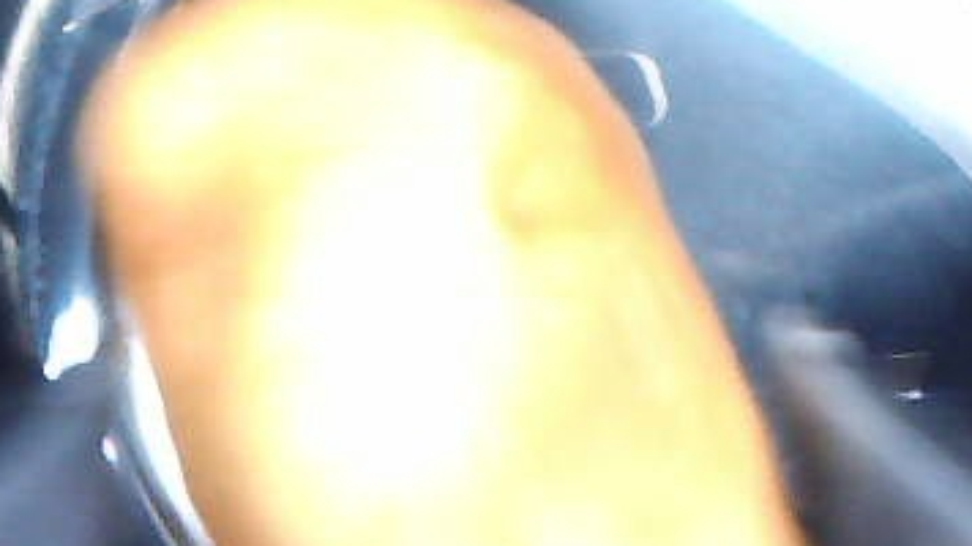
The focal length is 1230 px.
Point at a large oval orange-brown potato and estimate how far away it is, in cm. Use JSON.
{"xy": [465, 421], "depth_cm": 10.9}
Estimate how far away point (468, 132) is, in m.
0.12
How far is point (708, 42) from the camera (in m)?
0.17
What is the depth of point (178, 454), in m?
0.11
